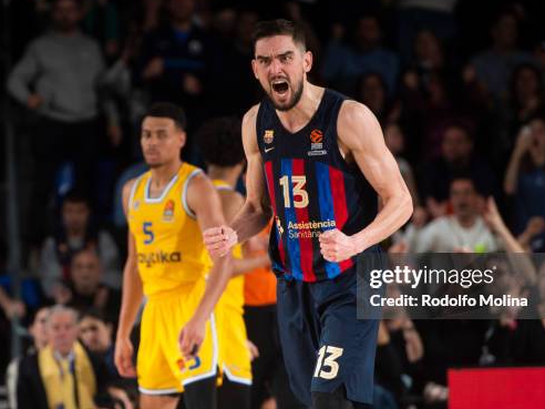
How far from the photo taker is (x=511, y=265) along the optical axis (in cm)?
1232

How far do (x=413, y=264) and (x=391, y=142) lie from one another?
8.53 meters

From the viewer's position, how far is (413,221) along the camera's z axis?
1955cm

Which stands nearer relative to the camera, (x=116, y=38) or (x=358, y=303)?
(x=358, y=303)

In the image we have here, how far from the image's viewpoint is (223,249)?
10916 millimetres

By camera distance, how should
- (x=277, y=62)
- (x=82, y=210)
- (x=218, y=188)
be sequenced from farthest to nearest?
(x=82, y=210) > (x=218, y=188) > (x=277, y=62)

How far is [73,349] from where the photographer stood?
15.9m

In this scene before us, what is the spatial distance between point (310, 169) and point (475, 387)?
6.16 ft

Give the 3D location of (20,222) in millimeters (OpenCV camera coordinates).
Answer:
(-2293, 161, 21617)

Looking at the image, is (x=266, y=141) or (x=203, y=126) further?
(x=203, y=126)

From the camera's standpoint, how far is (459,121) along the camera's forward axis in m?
20.7

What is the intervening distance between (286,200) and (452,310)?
124 centimetres

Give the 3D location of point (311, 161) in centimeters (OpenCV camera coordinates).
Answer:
(18, -20, 1113)

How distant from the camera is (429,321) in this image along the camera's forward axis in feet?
56.2

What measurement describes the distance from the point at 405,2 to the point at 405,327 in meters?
7.19

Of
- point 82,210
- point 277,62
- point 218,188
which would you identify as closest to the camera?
point 277,62

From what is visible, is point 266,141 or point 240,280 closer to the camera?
point 266,141

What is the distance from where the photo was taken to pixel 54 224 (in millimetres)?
19690

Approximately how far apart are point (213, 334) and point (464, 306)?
1872mm

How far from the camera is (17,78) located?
20.8 meters

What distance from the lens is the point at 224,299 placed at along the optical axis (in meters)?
14.3

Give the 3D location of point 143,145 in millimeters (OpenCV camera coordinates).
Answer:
(-738, -336, 13579)

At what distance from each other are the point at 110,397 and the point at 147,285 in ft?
7.28
